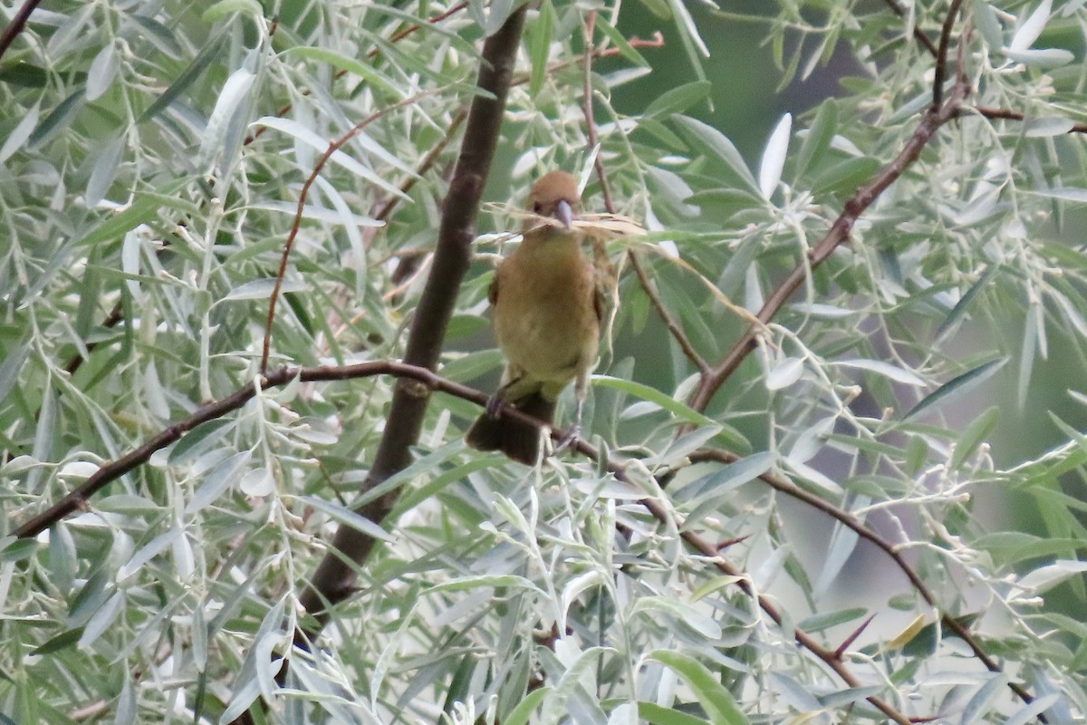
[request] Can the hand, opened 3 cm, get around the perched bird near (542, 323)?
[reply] no
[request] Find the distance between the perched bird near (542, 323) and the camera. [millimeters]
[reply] 939 mm
